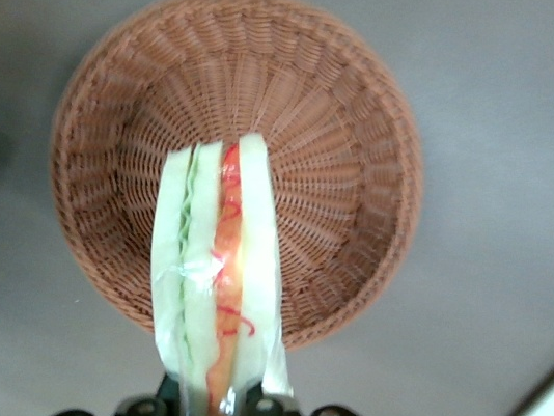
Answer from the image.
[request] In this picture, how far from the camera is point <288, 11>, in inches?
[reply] Approx. 11.0 inches.
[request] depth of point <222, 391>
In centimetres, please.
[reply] Approx. 12.3 centimetres.
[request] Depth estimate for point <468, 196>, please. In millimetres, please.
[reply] Approx. 365 millimetres.
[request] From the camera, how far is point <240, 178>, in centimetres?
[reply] Approx. 15.3 centimetres.
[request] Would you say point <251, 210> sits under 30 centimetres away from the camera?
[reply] Yes.
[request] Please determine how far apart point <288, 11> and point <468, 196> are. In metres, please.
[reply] Approx. 0.224 metres.
